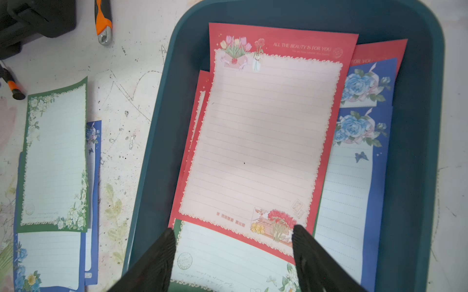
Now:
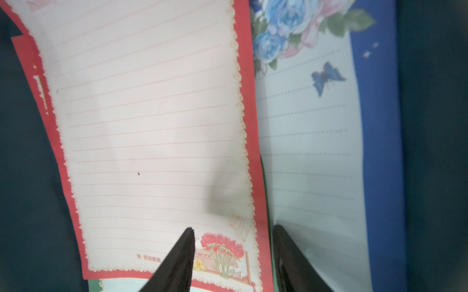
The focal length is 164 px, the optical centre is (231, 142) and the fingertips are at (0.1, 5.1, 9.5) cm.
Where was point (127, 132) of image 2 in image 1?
[247, 139]
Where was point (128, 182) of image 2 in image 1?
[234, 165]
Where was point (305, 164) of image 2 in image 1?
[342, 189]
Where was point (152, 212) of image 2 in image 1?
[242, 188]
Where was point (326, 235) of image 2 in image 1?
[345, 224]
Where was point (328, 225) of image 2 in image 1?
[347, 219]
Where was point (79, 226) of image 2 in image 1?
[186, 181]
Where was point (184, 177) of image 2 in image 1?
[273, 173]
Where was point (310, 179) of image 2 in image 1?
[343, 196]
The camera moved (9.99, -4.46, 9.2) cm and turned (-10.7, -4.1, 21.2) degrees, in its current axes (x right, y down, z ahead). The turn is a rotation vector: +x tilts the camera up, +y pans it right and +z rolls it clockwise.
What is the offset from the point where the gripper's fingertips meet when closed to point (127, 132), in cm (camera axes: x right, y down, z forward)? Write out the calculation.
Match in image 1: (247, 139)
Lens distortion: small
With the camera's turn undone = (247, 139) rotated by (10.7, 4.1, -21.2) degrees = (251, 100)
Disparity in x = 251 − 127 = 124 px
Pixels from centre = 251 − 231 = 20 px
Depth = (focal length × move right − pixels from centre × move ahead) / disparity = (164 × 9.99 − 20 × 9.2) / 124 = (1638.36 − 184) / 124 = 1454.36 / 124 = 11.7 cm
Right of the camera = (x − centre x) × depth / focal length = (127 − 231) × 11.7 / 164 = -7.4 cm
Down from the camera = (y − centre y) × depth / focal length = (132 − 142) × 11.7 / 164 = -0.7 cm
From the fingertips = (right, down, depth) − fingertips = (-7.4, -0.7, 11.7) − (0.1, 5.1, 9.5) = (-7.5, -5.8, 2.2) cm
Between the fingers? no
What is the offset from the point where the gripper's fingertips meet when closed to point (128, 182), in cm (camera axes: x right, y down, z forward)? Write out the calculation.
Match in image 1: (234, 165)
Lens distortion: small
With the camera's turn undone = (234, 165) rotated by (10.7, 4.1, -21.2) degrees = (248, 130)
Disparity in x = 248 − 128 = 120 px
Pixels from centre = 248 − 231 = 17 px
Depth = (focal length × move right − pixels from centre × move ahead) / disparity = (164 × 9.99 − 17 × 9.2) / 120 = (1638.36 − 156.4) / 120 = 1481.96 / 120 = 12.3 cm
Right of the camera ≈ -7.8 cm
Down from the camera ≈ 2.8 cm
From the fingertips = (right, down, depth) − fingertips = (-7.8, 2.8, 12.3) − (0.1, 5.1, 9.5) = (-7.9, -2.3, 2.8) cm
Between the fingers? no
